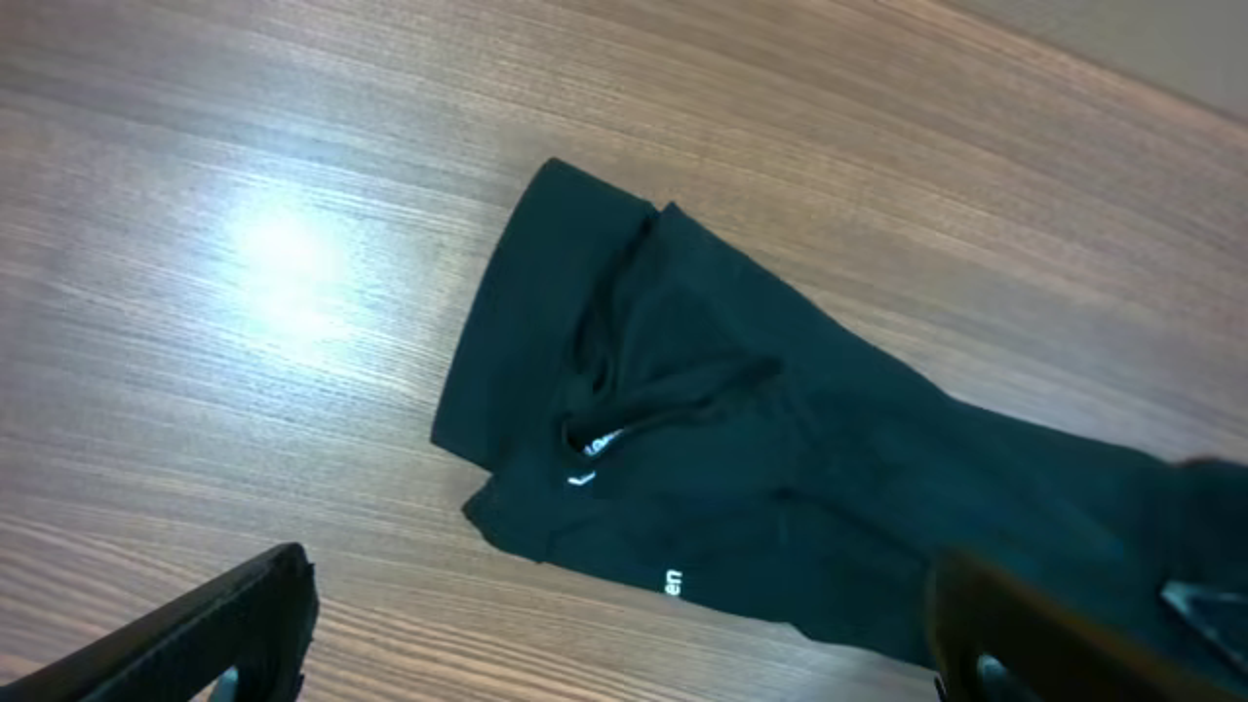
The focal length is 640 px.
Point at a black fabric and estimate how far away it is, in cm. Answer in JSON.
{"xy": [726, 455], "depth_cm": 38.9}
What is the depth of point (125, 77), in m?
0.374
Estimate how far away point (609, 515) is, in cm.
38.3
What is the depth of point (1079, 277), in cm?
45.6
